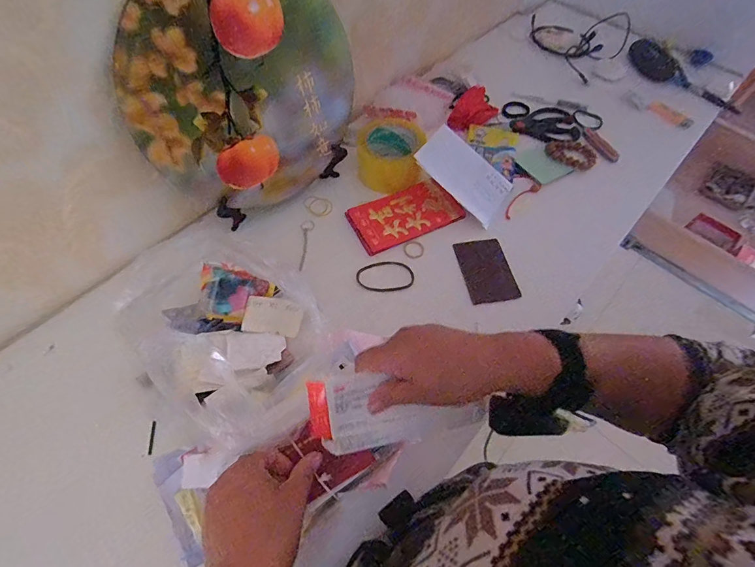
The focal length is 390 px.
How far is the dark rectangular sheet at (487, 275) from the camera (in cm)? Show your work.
Endpoints: (476, 240), (498, 302)
Real size ≈ 9.2 cm
Size in the image = √((498 − 476)² + (302 − 240)²) = 66 px
Distance = focal length × real size ÷ size in the image = 390 × 9.2 ÷ 66 = 54.4 cm
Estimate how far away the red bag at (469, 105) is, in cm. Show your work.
Endpoints: (447, 125), (488, 99)
Real size ≈ 8.8 cm
Size in the image = √((488 − 447)² + (125 − 99)²) = 49 px
Distance = focal length × real size ÷ size in the image = 390 × 8.8 ÷ 49 = 70.0 cm
